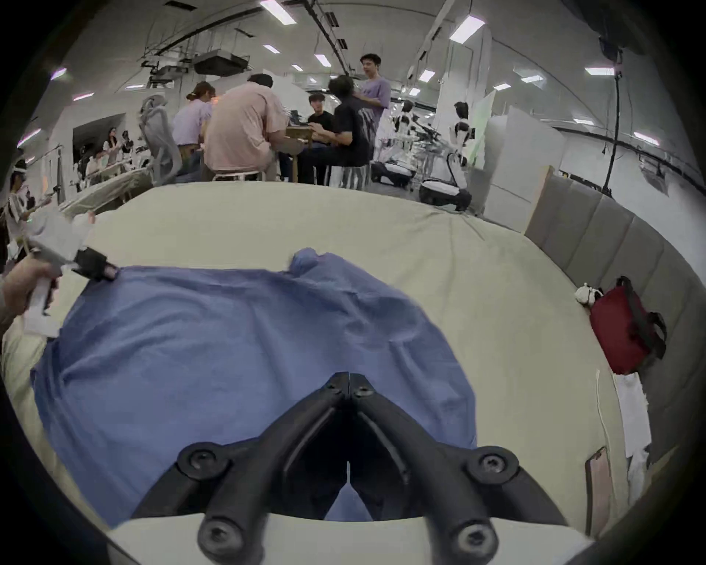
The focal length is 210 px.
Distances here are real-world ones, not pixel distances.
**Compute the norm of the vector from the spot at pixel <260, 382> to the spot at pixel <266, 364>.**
0.02 m

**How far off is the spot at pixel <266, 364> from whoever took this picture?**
0.18 m

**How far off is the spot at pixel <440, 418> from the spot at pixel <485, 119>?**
3.77 m

